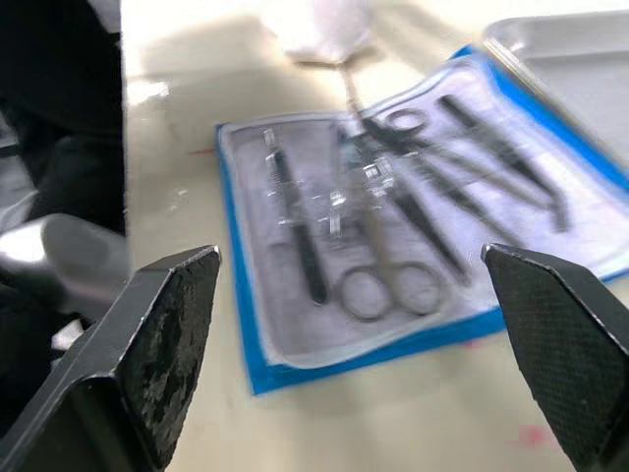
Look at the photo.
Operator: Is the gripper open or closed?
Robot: It's open.
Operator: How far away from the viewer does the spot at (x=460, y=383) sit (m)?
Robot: About 0.138m
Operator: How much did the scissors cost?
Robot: I can't tell their price from the photo.
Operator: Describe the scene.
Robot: Two dark gripper fingers point toward a pale tabletop. On it is a whitish mat or tray over a blue sheet, holding scissors and several other slim metal and dark tools. A metal tray sits at the upper right, and a blurry white object is near the top.
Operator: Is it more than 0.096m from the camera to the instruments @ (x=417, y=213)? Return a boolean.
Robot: True
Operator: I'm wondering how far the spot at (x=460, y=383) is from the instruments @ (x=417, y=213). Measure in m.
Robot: About 0.081m
